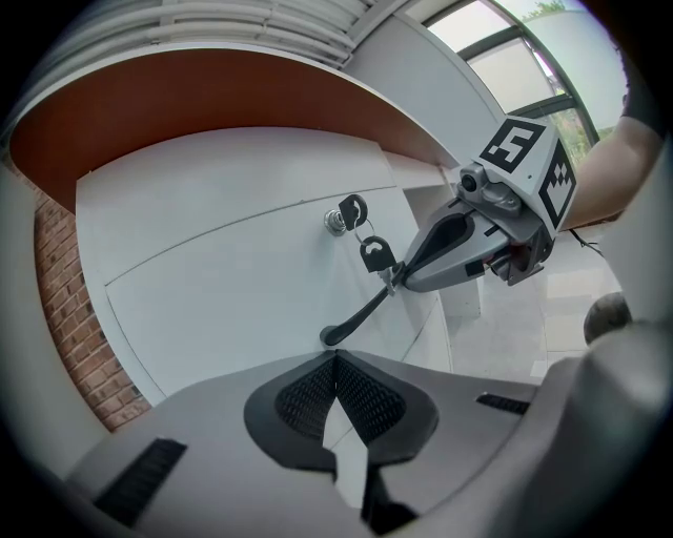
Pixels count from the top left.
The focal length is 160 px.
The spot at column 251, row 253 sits 3.6 inches from the camera.
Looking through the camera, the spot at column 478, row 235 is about 4.4 inches away.
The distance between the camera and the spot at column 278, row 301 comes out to 3.8 inches.
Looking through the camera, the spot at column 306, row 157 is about 5.0 inches away.
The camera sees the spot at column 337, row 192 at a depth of 5.6 inches.
